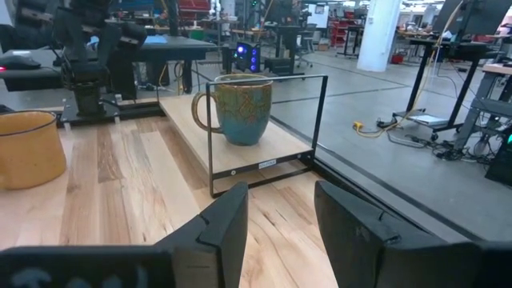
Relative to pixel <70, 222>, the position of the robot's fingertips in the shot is higher.
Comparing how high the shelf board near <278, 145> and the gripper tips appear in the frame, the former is higher.
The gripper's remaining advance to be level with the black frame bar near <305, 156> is 35.1cm.
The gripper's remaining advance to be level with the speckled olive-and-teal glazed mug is 32.4cm.
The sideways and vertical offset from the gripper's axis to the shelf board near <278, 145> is 2.9cm to the right and 11.8cm down.
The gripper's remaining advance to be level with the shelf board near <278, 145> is 36.8cm.
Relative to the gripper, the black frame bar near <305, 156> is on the right.
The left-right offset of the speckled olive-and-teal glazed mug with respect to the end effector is 3.4cm to the left.
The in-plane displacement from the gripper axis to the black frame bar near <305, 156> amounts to 7.9cm to the right and 13.4cm down.
